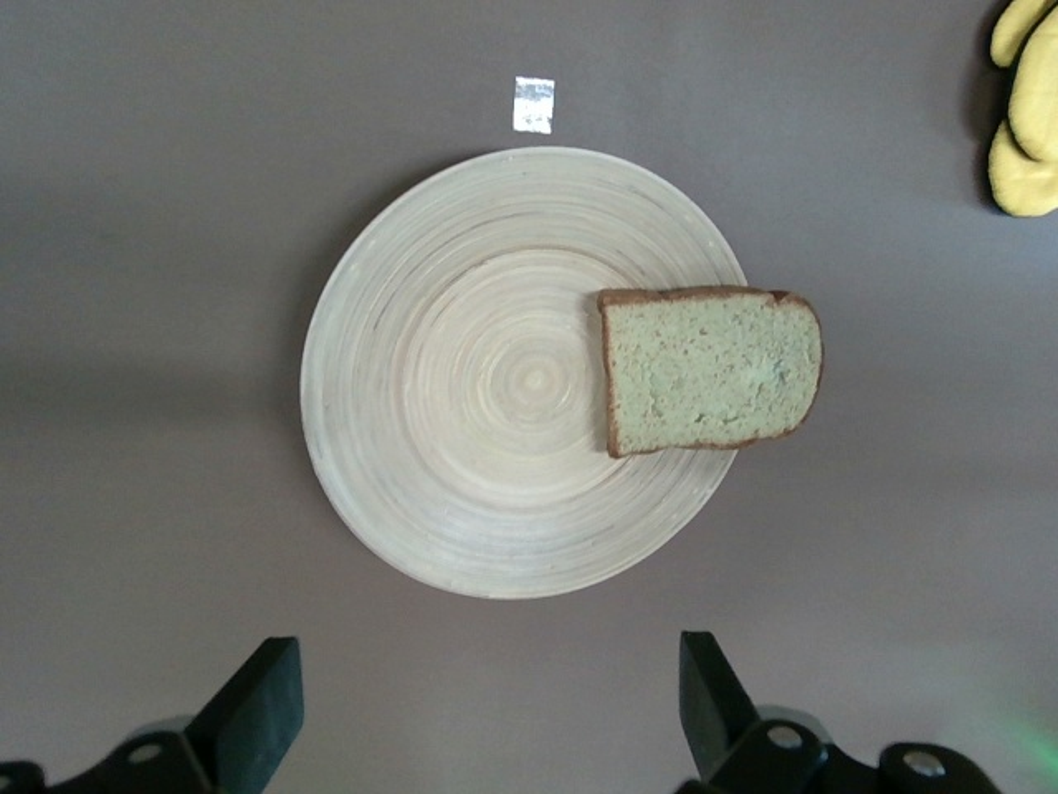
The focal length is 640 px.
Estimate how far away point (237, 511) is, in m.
0.42
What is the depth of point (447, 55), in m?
0.36
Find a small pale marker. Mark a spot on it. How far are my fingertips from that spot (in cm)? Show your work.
Where the fingertips would meet: pixel (494, 646), depth ≈ 16.4 cm
Small pale marker: pixel (533, 105), depth ≈ 38.2 cm
Ahead = object depth - fingertip depth = 38.2 - 16.4 = 21.8 cm
Right of the fingertips ≈ 1.0 cm
Down from the fingertips ≈ -24.1 cm
Distance = √(ahead² + right² + down²) = √(21.8² + 1.0² + (-24.1)²) = 32.5 cm
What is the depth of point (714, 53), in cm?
39.8
